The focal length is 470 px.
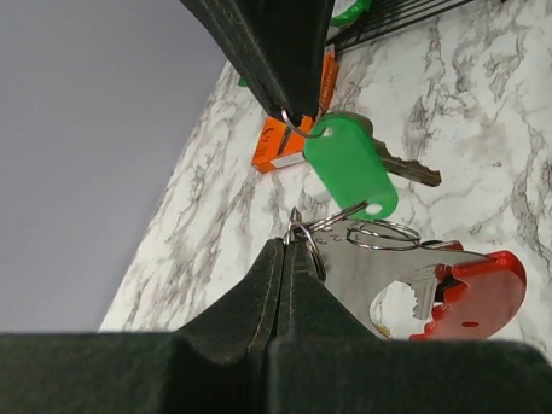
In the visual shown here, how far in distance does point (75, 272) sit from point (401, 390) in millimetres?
790

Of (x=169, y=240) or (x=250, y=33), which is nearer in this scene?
(x=250, y=33)

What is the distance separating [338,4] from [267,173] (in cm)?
25.3

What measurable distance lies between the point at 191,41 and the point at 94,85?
245 mm

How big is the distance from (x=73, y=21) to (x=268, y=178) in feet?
1.42

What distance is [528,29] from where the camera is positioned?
0.48 metres

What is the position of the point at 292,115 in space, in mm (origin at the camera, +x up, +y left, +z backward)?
(29, -5, -150)

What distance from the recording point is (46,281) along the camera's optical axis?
719 mm

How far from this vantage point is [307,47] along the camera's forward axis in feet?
0.51

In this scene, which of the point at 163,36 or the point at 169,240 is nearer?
the point at 169,240

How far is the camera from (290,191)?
0.62 m

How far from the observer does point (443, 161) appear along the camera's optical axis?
0.47 meters

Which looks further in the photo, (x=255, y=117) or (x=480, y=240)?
(x=255, y=117)

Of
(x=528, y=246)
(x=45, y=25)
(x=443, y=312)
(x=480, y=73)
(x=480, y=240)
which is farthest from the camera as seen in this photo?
(x=45, y=25)

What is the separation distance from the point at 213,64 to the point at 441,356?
3.354 feet

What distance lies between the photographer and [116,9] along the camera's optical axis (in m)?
0.84

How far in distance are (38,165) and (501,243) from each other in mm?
647

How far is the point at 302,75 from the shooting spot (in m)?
0.15

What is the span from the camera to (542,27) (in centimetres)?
47.3

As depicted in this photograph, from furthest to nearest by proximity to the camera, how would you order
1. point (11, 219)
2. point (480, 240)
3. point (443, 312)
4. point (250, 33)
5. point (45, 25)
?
1. point (45, 25)
2. point (11, 219)
3. point (480, 240)
4. point (443, 312)
5. point (250, 33)

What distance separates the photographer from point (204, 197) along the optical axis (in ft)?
2.49

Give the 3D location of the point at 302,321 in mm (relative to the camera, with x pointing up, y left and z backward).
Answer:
(-20, -5, -85)

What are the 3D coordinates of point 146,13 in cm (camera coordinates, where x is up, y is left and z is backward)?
(36.2, 24.1, -88.7)
